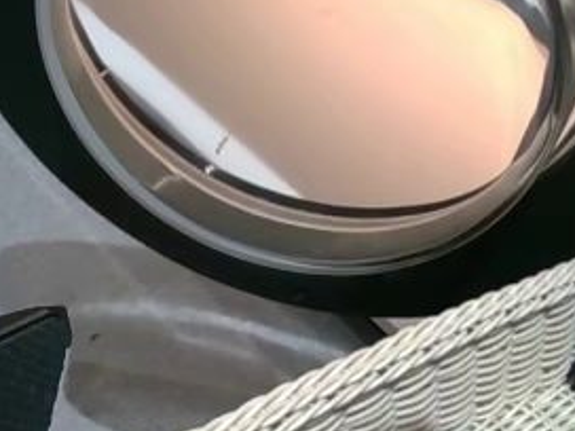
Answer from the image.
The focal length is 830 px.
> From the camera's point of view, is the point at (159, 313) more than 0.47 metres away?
yes
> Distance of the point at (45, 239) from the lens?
87.0 centimetres
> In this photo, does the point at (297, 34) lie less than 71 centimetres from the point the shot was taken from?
yes
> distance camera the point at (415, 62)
36.6 centimetres
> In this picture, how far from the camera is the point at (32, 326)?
10.0 centimetres
